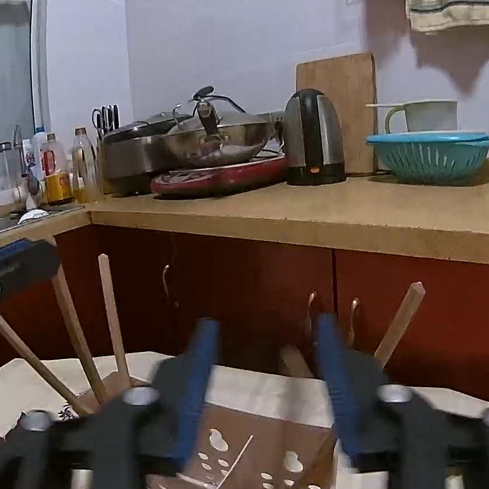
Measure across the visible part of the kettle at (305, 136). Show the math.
Physical span ≈ 13.7 cm
Edge pixels: (284, 138), (341, 134)
Apparent span = √((341 - 284)² + (138 - 134)²) = 57 px
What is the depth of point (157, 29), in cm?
135.4
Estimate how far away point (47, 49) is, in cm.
118.4
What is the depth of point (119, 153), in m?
1.024
